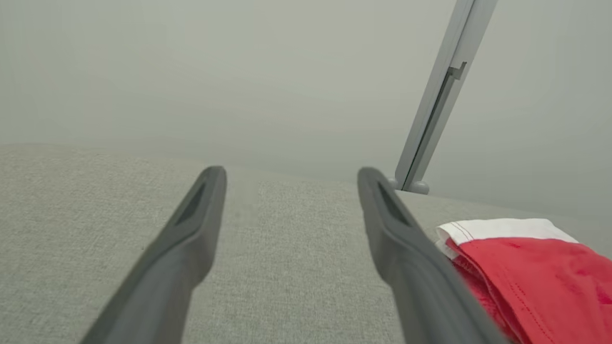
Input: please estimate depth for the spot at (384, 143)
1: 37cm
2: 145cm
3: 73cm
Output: 3
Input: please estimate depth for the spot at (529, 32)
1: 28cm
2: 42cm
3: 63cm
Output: 3
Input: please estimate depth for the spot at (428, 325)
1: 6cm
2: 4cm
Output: 1
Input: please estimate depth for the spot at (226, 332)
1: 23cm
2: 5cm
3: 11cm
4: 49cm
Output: 1
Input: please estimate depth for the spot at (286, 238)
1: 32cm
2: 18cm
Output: 1
